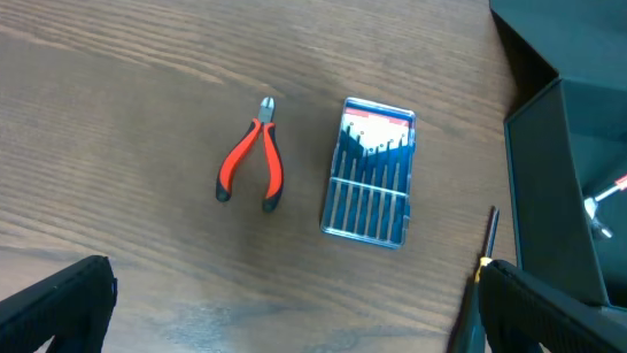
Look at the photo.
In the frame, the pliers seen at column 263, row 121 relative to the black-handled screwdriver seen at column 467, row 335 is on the left.
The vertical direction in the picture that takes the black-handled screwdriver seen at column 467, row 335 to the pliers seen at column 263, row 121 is up.
